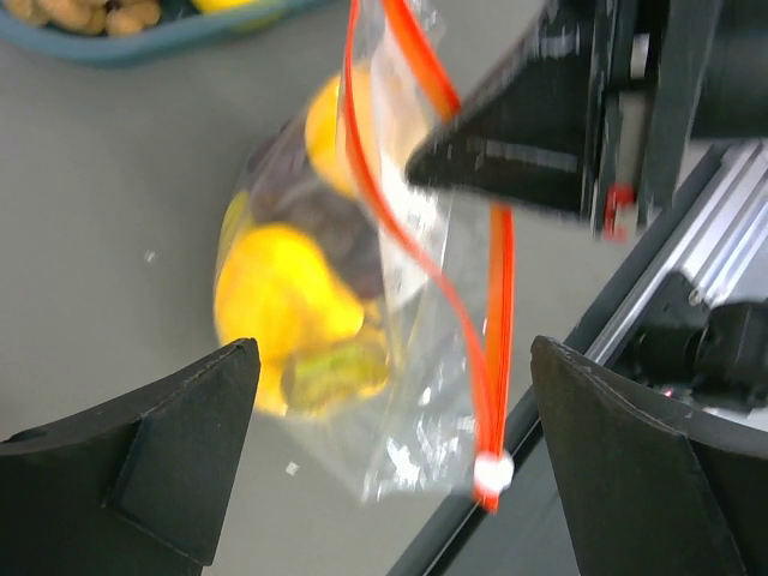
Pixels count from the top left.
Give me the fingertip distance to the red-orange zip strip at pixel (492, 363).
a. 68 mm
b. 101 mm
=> a. 68 mm
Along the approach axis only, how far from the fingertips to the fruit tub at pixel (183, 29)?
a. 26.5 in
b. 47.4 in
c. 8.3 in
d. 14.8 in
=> c. 8.3 in
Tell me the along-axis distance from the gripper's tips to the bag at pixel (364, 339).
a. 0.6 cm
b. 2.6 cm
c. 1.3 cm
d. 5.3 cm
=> d. 5.3 cm
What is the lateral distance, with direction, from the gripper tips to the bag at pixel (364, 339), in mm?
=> 15 mm left
